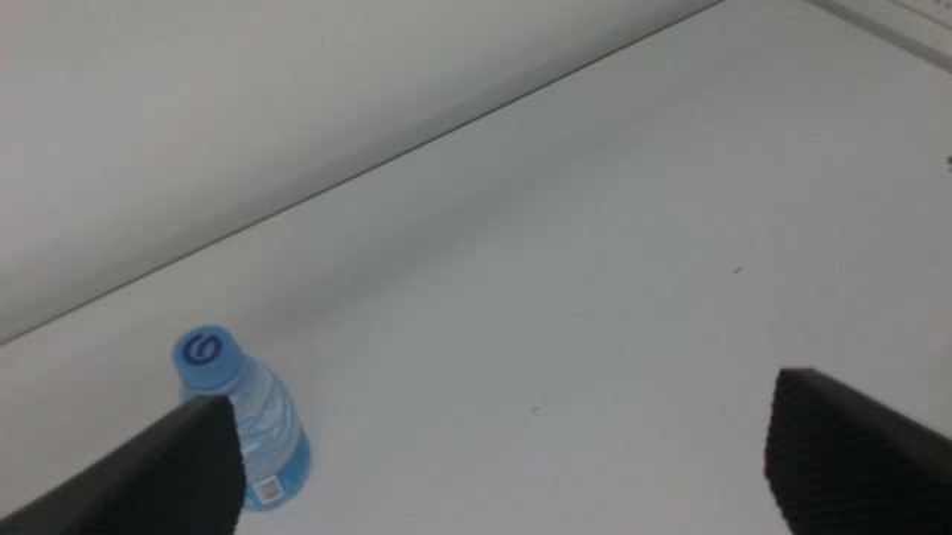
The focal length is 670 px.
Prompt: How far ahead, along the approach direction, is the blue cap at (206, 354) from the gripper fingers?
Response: Approx. 21.5 centimetres

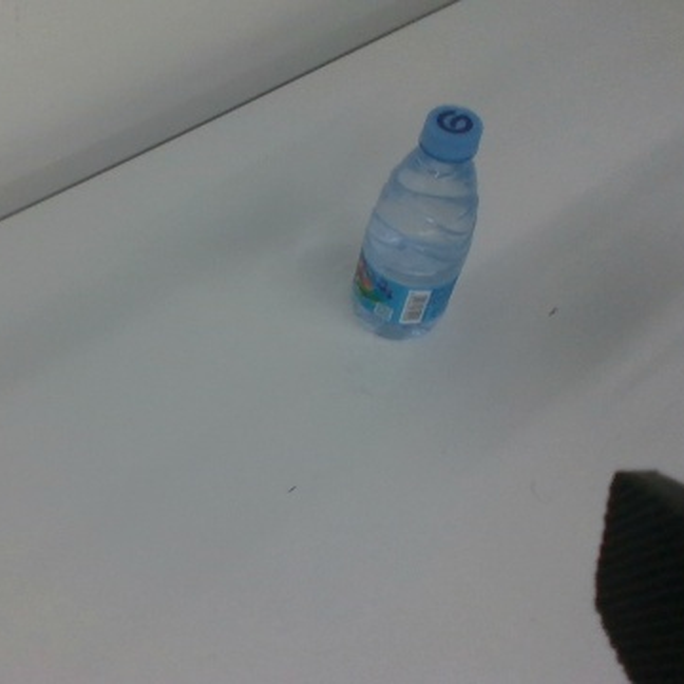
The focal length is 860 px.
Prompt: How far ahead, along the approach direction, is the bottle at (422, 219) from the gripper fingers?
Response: Approx. 38.6 centimetres

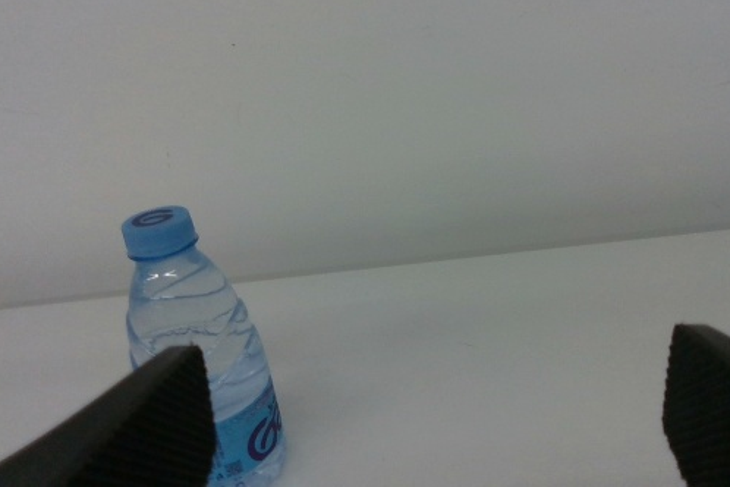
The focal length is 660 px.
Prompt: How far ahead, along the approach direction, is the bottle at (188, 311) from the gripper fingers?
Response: Approx. 18.9 centimetres

